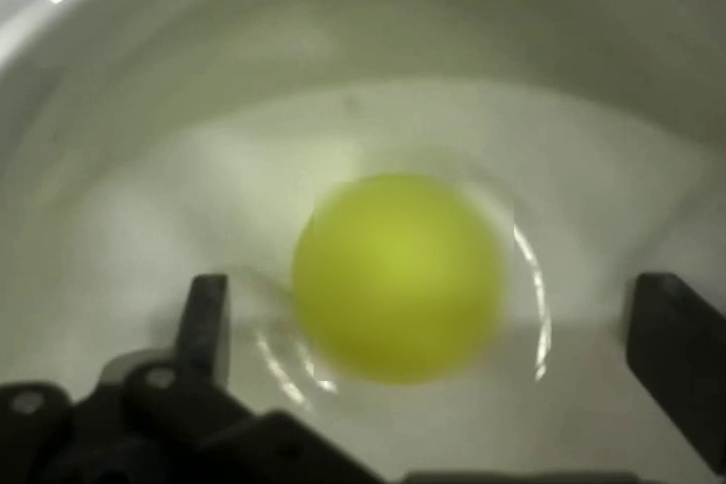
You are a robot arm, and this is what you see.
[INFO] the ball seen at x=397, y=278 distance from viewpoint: 0.145 m
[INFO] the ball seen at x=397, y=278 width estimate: 0.042 m
